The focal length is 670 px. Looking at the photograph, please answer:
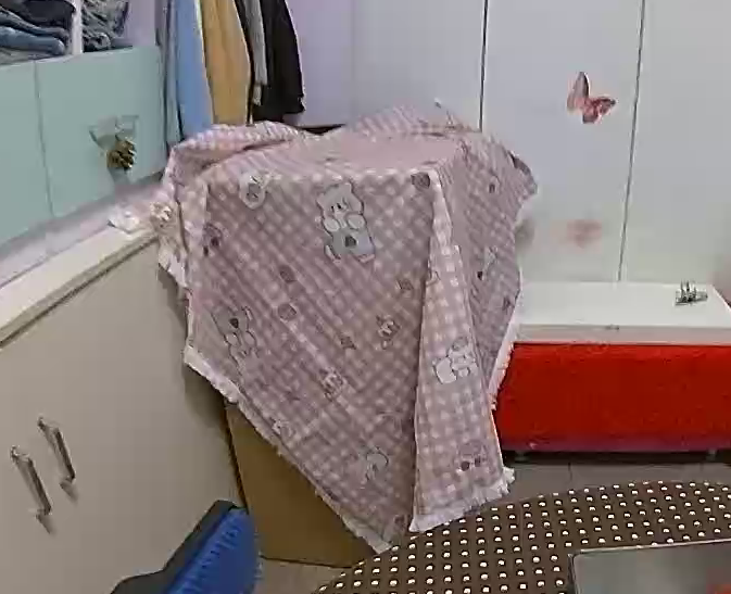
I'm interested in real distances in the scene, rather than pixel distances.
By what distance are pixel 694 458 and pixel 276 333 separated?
1.107 metres

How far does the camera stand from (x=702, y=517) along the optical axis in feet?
1.368

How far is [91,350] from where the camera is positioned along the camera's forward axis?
2.926ft

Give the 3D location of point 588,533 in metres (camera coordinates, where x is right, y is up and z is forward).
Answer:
(0.149, -0.165, 0.427)

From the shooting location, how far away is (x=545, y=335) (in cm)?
150.9

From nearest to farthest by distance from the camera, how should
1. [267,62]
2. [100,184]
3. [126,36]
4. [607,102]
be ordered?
[100,184] < [126,36] < [267,62] < [607,102]

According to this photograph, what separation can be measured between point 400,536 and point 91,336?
2.211 ft

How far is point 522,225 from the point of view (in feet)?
5.660

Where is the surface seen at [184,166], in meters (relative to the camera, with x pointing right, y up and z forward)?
(-0.318, 0.221, 1.116)

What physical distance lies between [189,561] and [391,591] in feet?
1.117

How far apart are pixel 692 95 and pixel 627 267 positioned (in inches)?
19.64

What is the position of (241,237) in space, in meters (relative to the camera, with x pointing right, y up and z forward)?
(-0.209, 0.099, 1.109)

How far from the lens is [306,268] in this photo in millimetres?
1097

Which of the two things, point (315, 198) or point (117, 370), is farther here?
point (315, 198)

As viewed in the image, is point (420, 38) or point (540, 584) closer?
point (540, 584)

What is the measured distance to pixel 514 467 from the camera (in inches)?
63.09

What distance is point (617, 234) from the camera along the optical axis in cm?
167.7

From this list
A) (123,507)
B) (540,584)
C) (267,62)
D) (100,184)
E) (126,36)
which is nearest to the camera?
(540,584)

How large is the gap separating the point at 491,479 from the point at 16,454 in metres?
0.736

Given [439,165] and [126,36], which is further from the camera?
[126,36]

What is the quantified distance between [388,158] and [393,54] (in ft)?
2.091

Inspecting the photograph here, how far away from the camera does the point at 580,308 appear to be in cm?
156.9

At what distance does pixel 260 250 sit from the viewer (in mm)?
1109
